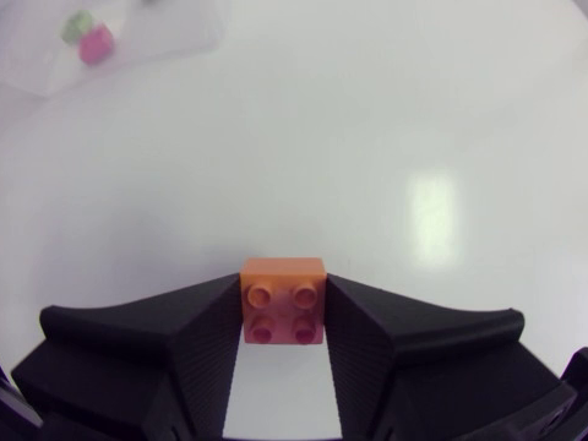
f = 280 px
From the lens, pixel (139, 268) is about 17.9 cm away.
Seen from the camera, pixel (77, 163) lies at a depth of 18.8 cm.
In the real scene, pixel (423, 34) and pixel (167, 214) are separated by 25.7 cm, point to point.
From the lens, pixel (423, 34) is about 18.5 cm away.
